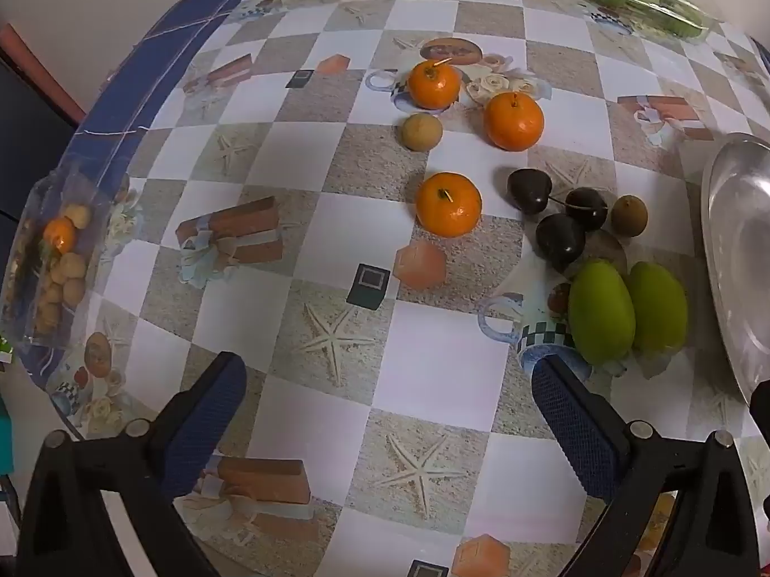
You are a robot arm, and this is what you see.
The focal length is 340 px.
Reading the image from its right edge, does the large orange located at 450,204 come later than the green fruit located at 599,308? yes
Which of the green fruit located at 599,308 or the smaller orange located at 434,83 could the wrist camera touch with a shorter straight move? the green fruit
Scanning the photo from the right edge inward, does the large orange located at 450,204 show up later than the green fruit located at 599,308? yes
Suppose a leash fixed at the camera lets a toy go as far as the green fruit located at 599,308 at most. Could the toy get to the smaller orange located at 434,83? no
